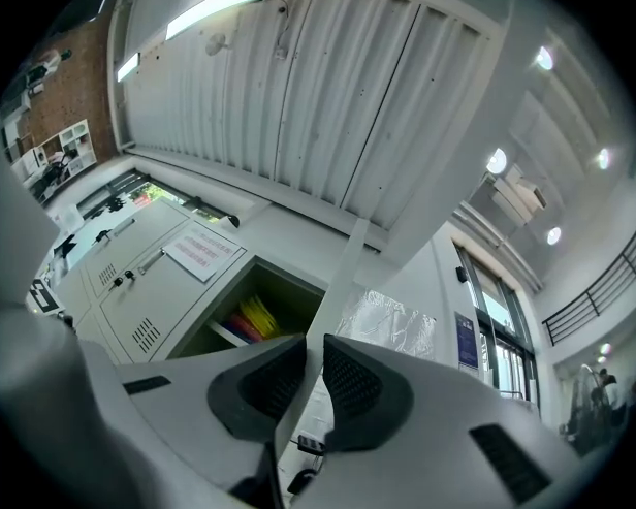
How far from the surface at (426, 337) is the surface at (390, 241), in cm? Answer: Roughly 89.9 centimetres in a straight line.
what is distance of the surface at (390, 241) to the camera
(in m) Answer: 1.257 metres or so.
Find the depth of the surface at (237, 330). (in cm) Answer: That's 47.2 centimetres.
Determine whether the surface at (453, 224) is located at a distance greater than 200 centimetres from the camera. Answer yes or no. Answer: Yes
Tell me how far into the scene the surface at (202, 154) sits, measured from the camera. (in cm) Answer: It's 153.9 centimetres away.
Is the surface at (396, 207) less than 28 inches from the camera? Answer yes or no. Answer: No
